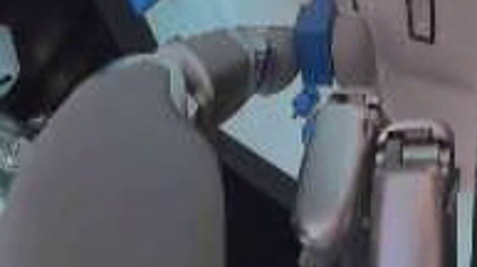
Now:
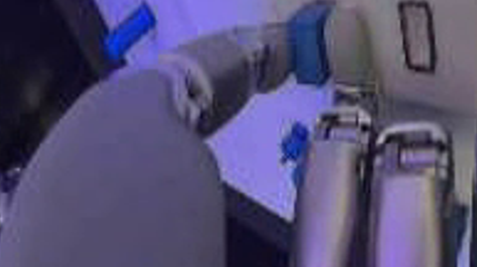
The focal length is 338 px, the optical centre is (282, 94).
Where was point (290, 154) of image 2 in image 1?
[300, 111]
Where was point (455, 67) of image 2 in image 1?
[454, 43]
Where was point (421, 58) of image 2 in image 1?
[423, 29]
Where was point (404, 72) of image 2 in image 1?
[406, 41]
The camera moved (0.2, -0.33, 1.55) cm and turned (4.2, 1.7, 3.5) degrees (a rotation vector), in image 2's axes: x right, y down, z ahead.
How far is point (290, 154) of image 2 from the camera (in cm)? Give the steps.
Match in image 1: (300, 111)
Lens distortion: too large to triangulate
Depth by eye ≈ 19.9 cm
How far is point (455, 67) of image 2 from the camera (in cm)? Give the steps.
Match in image 1: (454, 43)
Lens distortion: too large to triangulate
Depth by eye ≈ 10.6 cm
